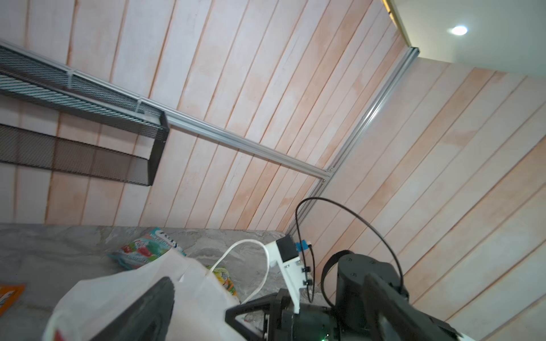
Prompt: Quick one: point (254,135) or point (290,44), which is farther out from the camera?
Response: point (254,135)

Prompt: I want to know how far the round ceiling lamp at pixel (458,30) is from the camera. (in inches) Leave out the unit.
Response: 22.2

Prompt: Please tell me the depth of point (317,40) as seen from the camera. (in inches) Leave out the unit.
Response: 23.5

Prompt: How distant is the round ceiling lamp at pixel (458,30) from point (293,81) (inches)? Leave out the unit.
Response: 19.5

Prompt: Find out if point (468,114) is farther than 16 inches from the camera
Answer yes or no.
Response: yes

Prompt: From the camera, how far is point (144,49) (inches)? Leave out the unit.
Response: 16.5

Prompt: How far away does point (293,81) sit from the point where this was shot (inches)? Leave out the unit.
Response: 24.7

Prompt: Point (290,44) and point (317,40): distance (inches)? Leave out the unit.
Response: 3.8

